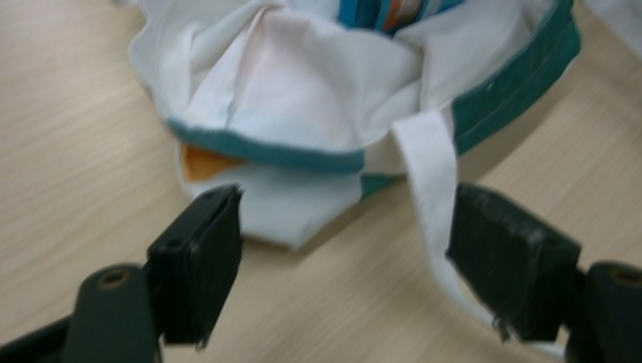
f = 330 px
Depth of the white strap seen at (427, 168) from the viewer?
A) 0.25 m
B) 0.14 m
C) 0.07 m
B
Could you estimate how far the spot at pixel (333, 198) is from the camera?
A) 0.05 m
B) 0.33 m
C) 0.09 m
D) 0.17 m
D
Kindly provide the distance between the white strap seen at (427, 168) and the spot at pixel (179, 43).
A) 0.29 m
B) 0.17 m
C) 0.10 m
B
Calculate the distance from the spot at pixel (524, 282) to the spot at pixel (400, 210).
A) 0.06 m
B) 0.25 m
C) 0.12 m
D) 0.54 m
C
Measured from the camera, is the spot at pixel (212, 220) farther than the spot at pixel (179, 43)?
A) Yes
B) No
B
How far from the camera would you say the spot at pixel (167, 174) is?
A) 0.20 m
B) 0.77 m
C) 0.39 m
A
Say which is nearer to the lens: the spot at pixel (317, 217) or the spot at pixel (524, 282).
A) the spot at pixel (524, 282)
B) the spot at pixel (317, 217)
A
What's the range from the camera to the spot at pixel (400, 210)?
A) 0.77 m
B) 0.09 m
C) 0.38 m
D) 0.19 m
D
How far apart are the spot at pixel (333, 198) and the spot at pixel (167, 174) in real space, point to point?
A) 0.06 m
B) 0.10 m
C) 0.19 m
B
